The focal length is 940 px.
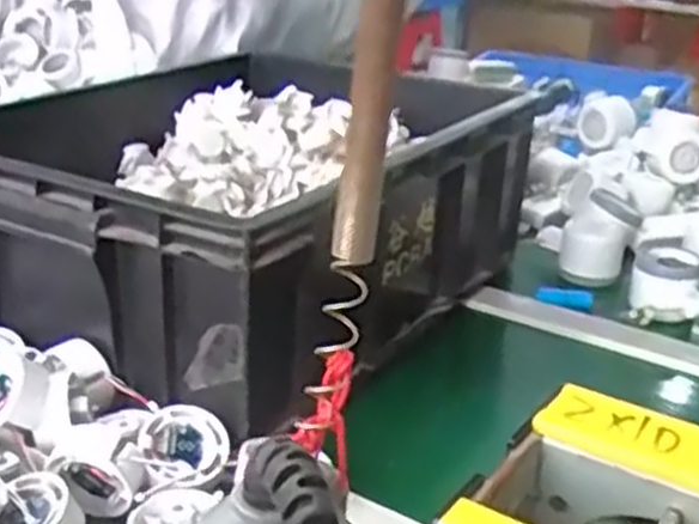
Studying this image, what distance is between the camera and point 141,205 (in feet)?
1.890

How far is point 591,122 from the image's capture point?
1.146 m

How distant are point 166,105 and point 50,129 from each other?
0.134 metres

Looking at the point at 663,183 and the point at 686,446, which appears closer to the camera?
the point at 686,446

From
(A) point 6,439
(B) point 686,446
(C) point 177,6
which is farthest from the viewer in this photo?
(C) point 177,6

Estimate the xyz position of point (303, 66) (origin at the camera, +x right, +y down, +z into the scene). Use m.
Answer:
(-0.050, -0.213, 1.028)

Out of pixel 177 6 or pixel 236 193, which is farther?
pixel 177 6

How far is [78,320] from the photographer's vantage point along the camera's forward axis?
779 millimetres

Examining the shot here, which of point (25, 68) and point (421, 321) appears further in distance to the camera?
point (25, 68)

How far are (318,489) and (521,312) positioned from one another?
72.9 cm

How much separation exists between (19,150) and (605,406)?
0.579m

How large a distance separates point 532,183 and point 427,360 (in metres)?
0.362

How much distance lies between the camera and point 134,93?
91.0 cm

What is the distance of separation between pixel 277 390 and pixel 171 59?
0.524 meters

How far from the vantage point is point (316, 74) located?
3.370ft

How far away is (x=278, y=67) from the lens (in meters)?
1.010

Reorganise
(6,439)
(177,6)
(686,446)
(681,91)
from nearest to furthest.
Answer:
(686,446) < (6,439) < (177,6) < (681,91)

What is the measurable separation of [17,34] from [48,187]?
0.551 metres

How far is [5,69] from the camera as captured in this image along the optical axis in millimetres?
1065

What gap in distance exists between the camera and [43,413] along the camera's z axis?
0.581 metres

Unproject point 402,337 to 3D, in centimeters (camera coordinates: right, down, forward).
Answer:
(4.3, 6.2, 77.6)

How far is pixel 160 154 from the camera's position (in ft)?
2.969

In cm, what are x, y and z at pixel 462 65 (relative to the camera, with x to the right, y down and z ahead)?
(17.4, -30.4, 146.4)
